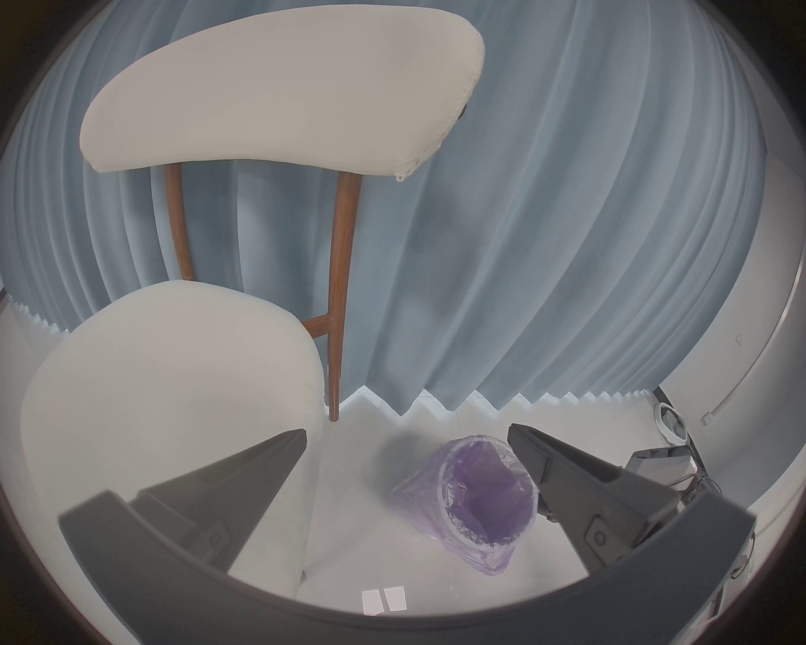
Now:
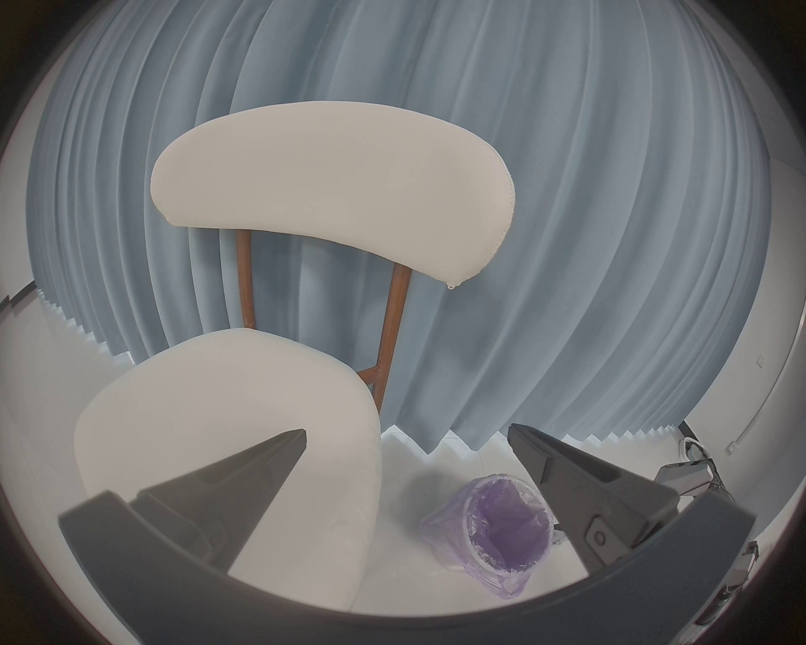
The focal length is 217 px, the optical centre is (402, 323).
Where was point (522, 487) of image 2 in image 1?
[502, 450]
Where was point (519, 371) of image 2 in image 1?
[497, 322]
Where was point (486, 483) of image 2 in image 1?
[463, 446]
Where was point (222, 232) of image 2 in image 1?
[152, 175]
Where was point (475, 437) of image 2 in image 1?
[451, 396]
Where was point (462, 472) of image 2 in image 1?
[439, 433]
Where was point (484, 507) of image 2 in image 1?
[462, 471]
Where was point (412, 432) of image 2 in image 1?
[383, 392]
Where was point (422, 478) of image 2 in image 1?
[395, 441]
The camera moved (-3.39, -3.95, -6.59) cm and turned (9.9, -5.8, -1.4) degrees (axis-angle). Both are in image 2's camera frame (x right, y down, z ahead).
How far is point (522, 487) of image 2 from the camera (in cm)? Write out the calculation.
Match in image 1: (502, 450)
Lens distortion: too large to triangulate
Depth ≈ 38.3 cm
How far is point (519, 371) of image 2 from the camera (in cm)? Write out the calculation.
Match in image 1: (497, 322)
Lens distortion: too large to triangulate
Depth ≈ 50.9 cm
